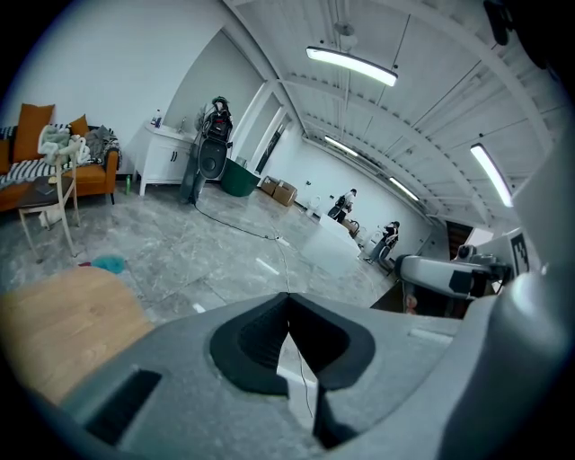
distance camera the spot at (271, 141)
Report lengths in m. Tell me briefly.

Looks like 3.97 m.

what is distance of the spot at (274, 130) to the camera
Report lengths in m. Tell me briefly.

Approximately 3.37 m.

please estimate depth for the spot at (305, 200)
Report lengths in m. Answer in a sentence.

Its depth is about 5.65 m.

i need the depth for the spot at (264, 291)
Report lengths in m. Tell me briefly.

Roughly 1.13 m from the viewpoint.

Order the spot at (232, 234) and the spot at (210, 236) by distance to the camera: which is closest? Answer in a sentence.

The closer one is the spot at (210, 236).

